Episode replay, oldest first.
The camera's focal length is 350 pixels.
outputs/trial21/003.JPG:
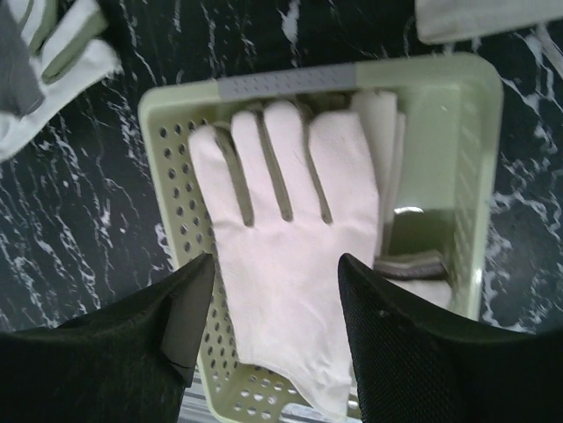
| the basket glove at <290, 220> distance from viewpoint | 26 centimeters. |
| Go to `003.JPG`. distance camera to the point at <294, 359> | 30 centimeters. |
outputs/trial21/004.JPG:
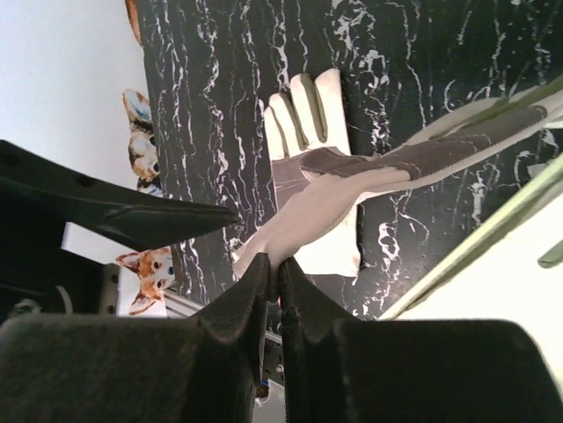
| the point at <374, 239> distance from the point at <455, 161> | 25 centimeters. |
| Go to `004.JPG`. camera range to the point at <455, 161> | 17 centimeters. |
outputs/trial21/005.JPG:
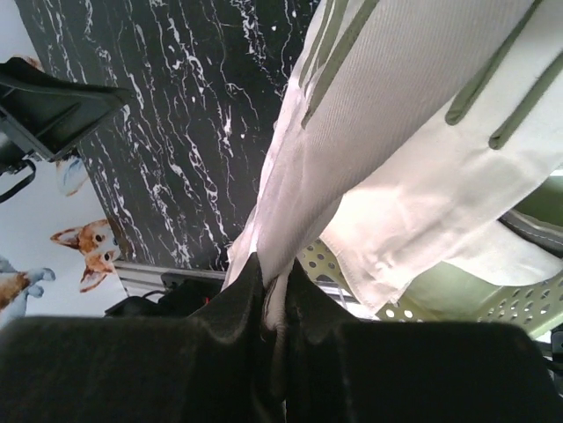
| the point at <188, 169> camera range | 51 centimeters. |
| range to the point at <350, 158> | 11 centimeters. |
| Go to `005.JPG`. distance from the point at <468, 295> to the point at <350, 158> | 27 centimeters. |
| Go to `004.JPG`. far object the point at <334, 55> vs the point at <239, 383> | The point at <334, 55>. |
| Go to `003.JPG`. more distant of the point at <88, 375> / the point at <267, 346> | The point at <267, 346>. |
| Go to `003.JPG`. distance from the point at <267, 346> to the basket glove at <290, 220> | 13 centimeters. |
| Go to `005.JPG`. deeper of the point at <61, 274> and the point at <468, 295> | The point at <61, 274>. |
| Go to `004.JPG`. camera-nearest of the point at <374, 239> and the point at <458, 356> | The point at <458, 356>. |
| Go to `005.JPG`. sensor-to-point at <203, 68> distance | 42 centimeters. |
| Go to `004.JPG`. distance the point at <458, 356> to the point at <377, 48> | 40 centimeters. |
